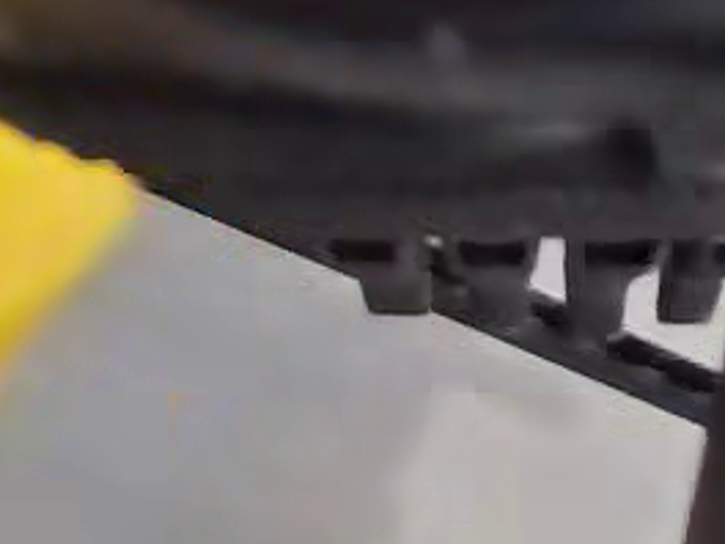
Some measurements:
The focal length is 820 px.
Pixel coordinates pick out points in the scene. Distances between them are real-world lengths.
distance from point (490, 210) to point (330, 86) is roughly 1.7 centimetres
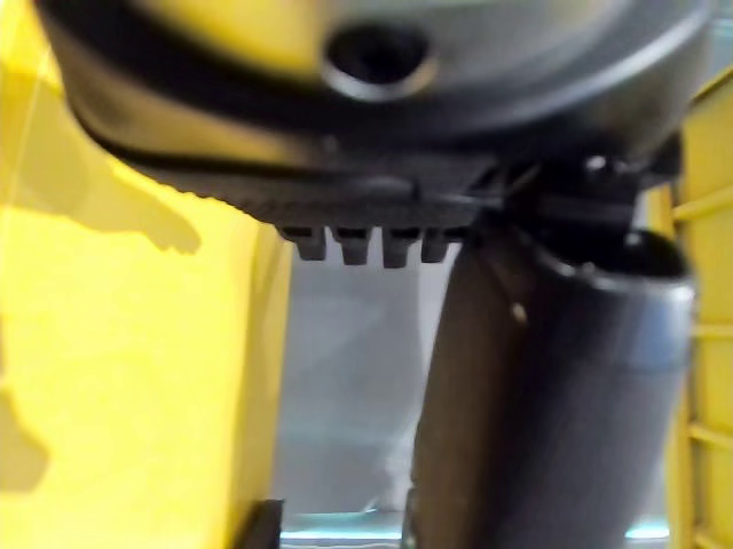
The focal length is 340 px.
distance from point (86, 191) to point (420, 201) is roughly 15.0 centimetres
